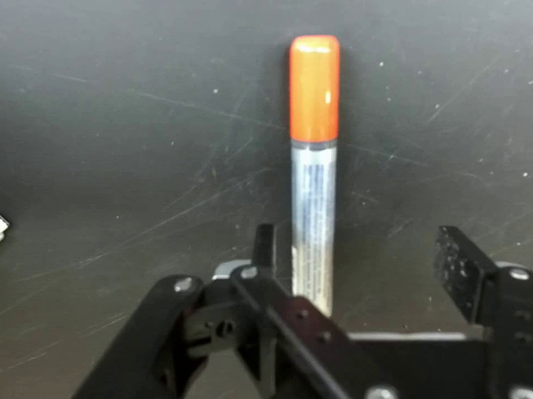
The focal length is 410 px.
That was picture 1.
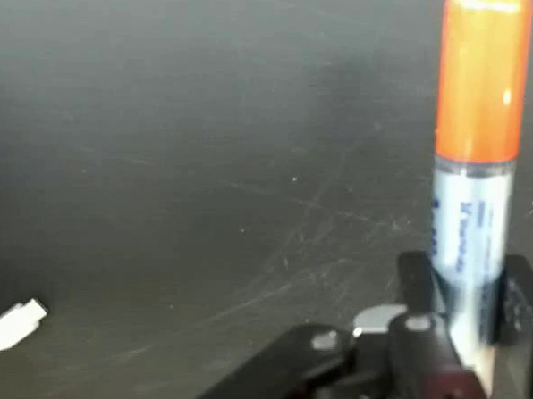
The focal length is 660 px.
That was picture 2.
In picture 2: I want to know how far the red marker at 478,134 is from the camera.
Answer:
13.8 cm.
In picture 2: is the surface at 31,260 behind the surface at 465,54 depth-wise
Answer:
Yes.
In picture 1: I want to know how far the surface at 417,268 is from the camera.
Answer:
19.0 cm.
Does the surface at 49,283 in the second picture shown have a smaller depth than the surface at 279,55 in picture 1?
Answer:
No.
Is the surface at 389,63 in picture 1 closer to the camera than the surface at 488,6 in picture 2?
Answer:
No.
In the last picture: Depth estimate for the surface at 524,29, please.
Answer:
13.3 cm.
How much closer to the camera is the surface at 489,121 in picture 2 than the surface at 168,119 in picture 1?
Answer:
2.7 cm.
